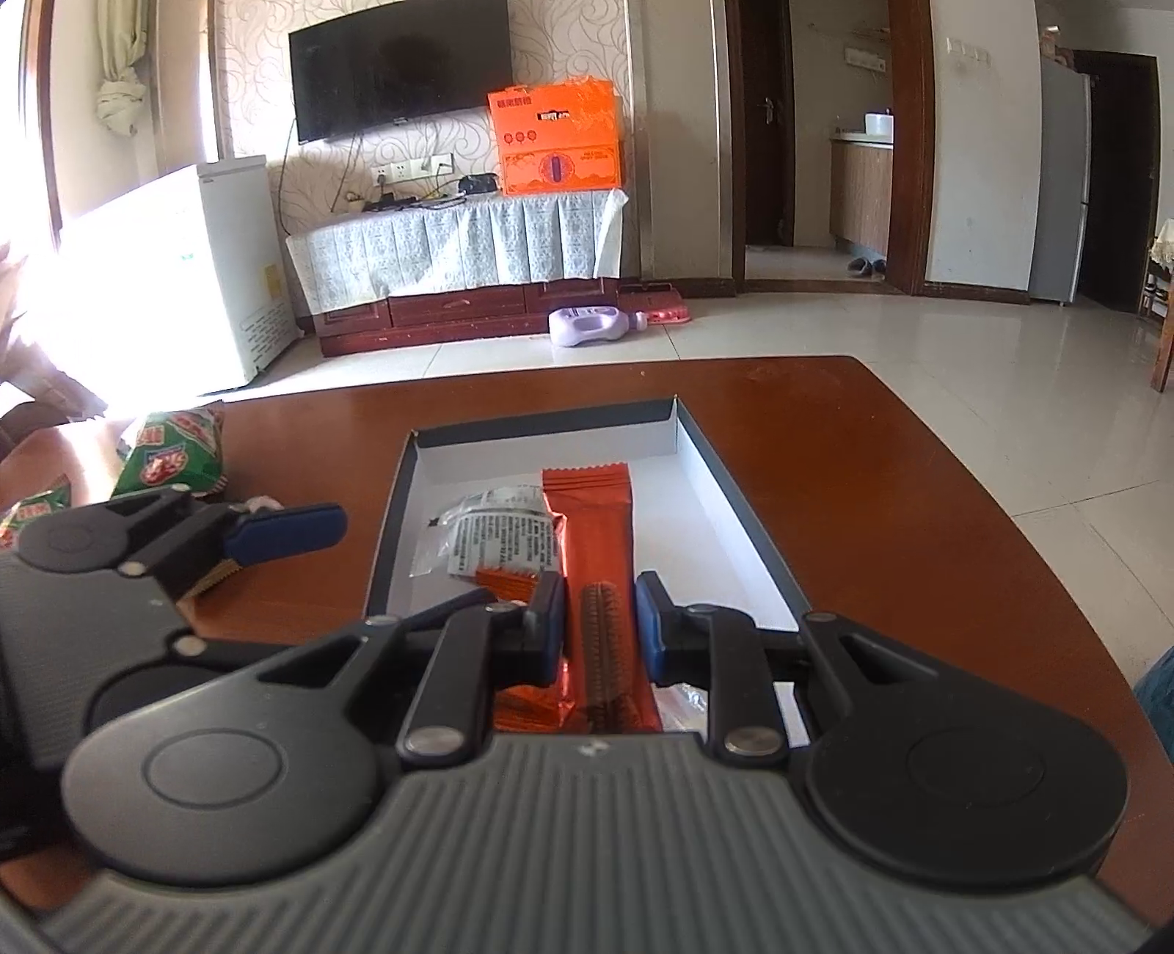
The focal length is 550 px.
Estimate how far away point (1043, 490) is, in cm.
100.0
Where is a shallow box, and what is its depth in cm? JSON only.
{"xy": [718, 474], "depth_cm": 27.3}
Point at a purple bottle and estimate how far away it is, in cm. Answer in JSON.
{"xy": [588, 323], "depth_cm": 175.7}
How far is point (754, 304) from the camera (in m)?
2.167
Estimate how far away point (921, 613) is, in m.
0.225
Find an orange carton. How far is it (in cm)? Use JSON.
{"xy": [558, 140], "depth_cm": 155.7}
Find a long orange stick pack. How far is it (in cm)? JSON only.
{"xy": [595, 507], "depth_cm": 15.0}
